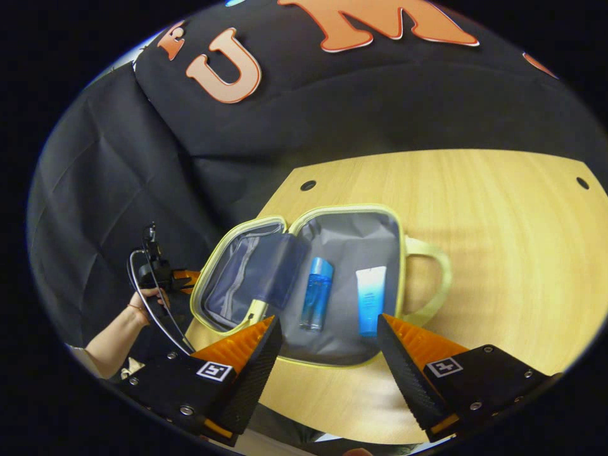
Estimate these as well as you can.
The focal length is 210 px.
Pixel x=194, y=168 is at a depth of 74.8 cm.
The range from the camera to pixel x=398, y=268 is 26.3 cm.
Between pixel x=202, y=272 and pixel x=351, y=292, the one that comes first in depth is pixel x=351, y=292.
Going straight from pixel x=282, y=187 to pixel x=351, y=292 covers 52.9 cm.
